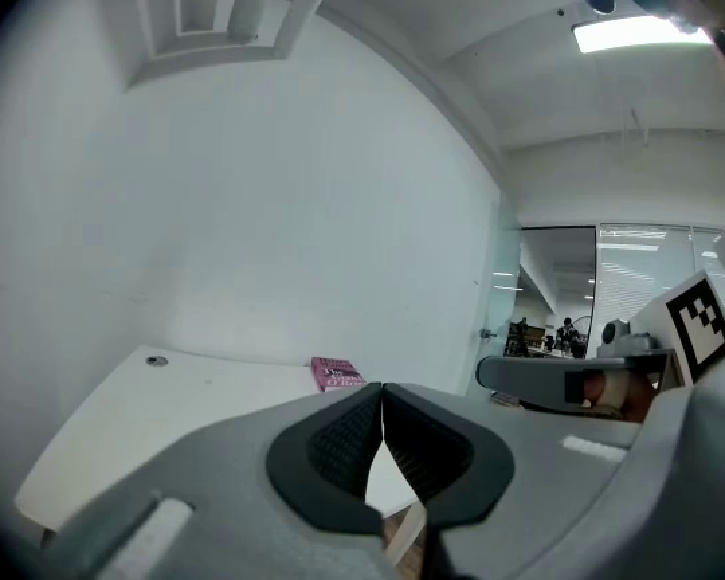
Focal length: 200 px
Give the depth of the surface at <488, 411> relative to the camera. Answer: 0.066 m
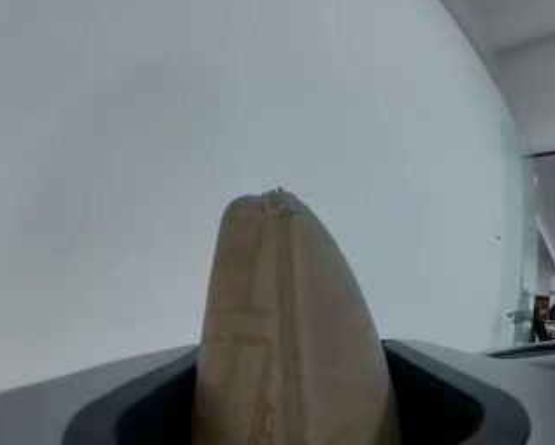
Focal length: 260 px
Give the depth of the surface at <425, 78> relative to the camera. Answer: 0.816 m
